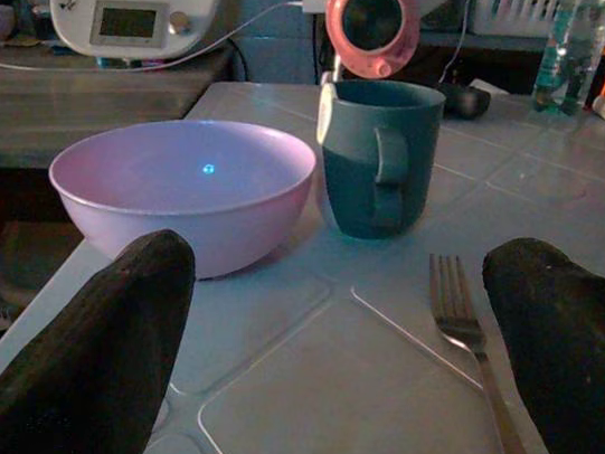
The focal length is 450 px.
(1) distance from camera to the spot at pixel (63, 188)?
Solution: Approximately 20.5 cm.
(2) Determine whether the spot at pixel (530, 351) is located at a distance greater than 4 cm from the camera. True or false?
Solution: True
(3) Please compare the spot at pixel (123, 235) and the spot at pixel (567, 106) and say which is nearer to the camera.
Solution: I'd say the spot at pixel (123, 235).
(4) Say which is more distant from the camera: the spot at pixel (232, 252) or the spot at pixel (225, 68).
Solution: The spot at pixel (225, 68) is more distant.
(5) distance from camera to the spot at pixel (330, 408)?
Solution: I'd say 17.9 cm.
